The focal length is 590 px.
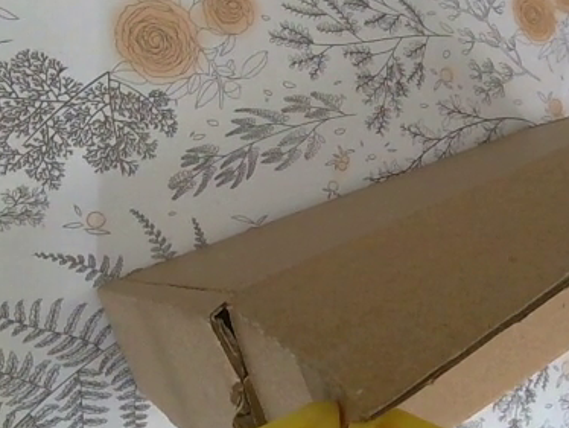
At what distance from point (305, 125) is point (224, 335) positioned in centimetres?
19.3

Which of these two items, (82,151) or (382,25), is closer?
(82,151)

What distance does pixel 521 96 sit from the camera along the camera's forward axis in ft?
1.24

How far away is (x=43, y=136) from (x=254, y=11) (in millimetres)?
123

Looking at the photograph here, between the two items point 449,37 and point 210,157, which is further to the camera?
point 449,37

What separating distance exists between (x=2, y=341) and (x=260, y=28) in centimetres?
19.0

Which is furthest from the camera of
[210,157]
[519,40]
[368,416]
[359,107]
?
[519,40]

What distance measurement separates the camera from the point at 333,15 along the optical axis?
32.8 centimetres

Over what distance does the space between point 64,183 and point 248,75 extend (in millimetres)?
104

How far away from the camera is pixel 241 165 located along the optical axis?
0.30 meters

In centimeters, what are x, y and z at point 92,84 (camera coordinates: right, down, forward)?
(-8.6, -5.8, 27.3)

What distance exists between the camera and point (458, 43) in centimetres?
36.3

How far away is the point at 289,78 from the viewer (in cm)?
31.3

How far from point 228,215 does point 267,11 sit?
0.11 meters

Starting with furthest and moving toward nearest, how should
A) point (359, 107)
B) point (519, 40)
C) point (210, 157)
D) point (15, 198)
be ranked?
point (519, 40) > point (359, 107) > point (210, 157) > point (15, 198)

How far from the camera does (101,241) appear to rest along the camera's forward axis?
0.27 meters

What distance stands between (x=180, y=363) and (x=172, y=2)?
188 millimetres

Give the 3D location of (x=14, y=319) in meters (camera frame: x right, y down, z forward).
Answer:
(-0.110, 0.043, 0.250)

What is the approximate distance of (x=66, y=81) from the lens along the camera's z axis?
0.882 feet

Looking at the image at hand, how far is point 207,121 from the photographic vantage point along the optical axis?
11.51 inches

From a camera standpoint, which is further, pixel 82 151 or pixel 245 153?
pixel 245 153

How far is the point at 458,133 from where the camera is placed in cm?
35.5

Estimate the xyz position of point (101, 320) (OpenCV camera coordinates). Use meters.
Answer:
(-0.079, 0.046, 0.263)
